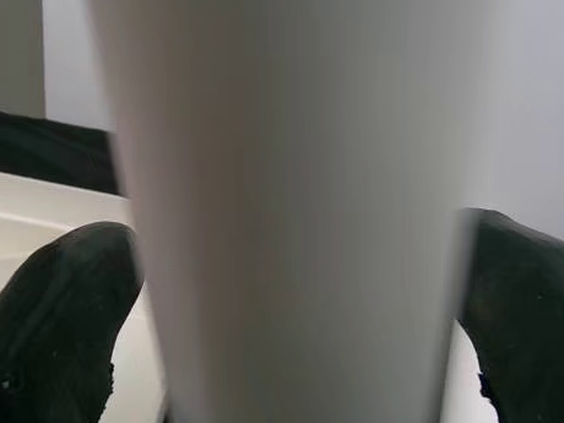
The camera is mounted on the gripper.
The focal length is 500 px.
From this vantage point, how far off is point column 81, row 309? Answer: 71 mm from the camera.
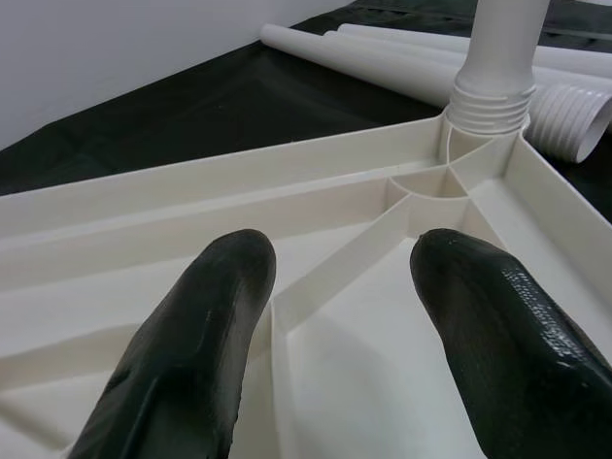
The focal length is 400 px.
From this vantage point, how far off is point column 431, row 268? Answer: 90 mm from the camera.
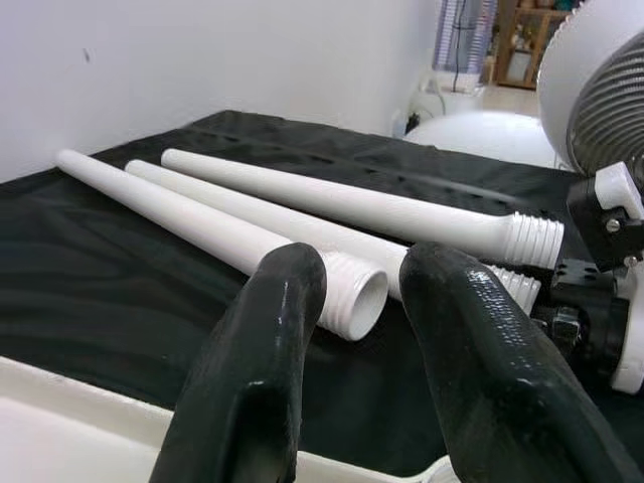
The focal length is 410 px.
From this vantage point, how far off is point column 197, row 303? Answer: 284 mm from the camera.
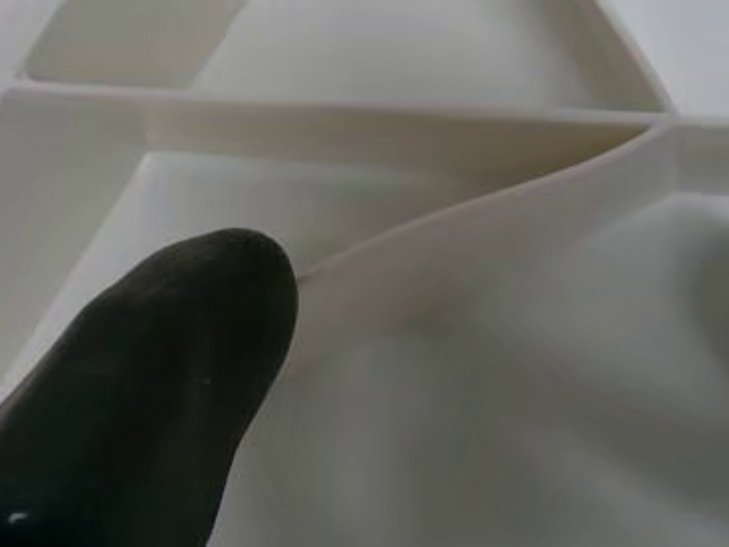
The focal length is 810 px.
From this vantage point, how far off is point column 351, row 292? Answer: 116 mm from the camera.
